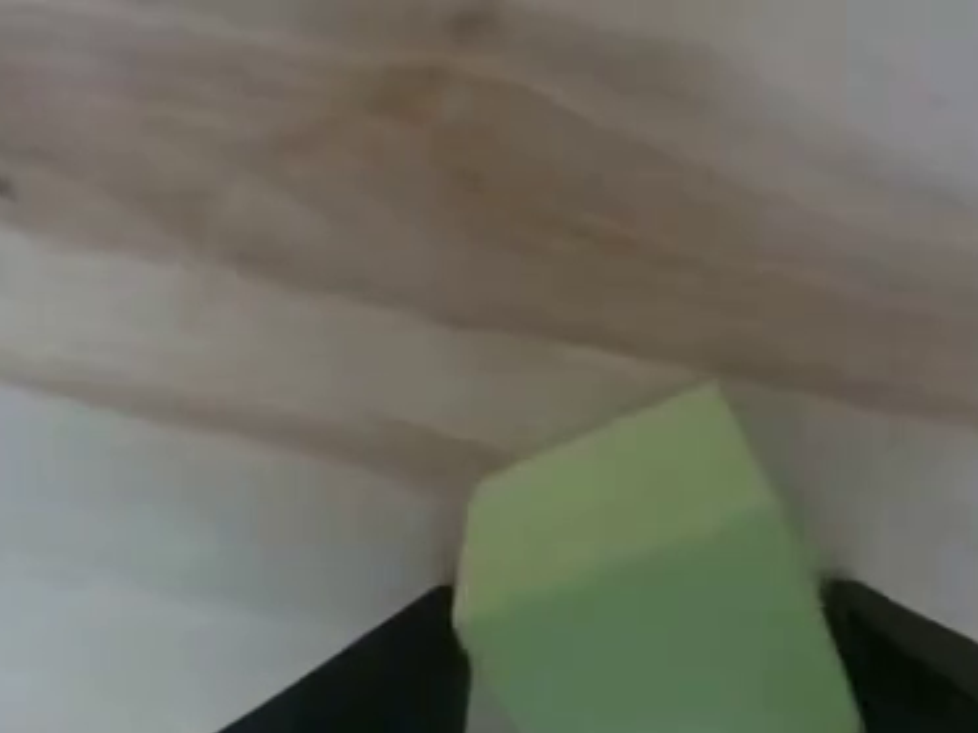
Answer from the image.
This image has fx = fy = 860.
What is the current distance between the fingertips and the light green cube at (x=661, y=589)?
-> 3.0 cm
